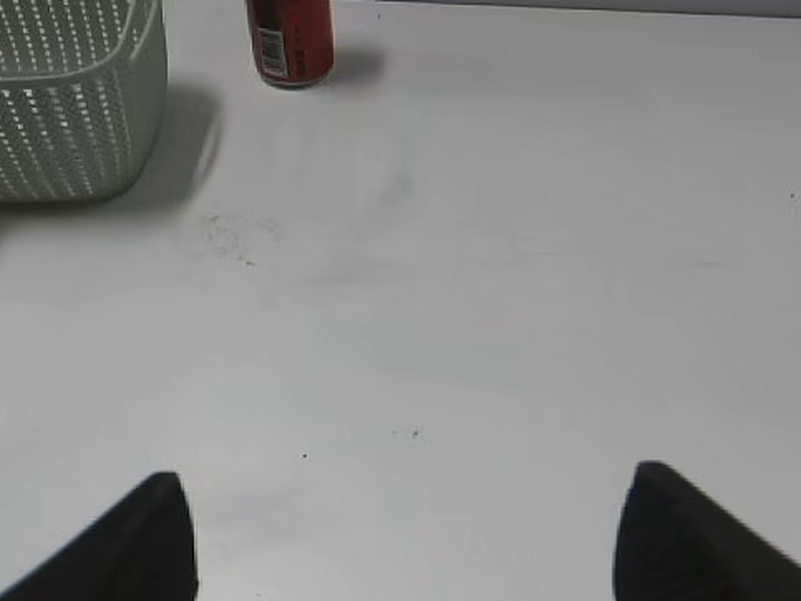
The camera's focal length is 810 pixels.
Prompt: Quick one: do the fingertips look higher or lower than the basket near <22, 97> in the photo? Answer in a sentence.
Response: In the photo, the fingertips appear lower than the basket near <22, 97>.

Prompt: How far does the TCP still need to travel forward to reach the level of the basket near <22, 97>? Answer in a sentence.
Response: Moving straight along its axis, the tool tip reaches the level of the basket near <22, 97> after 32.6 cm.

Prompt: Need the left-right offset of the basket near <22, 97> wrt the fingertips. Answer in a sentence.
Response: The horizontal offset in the image from the tool tip to the basket near <22, 97> is 18.4 cm left.

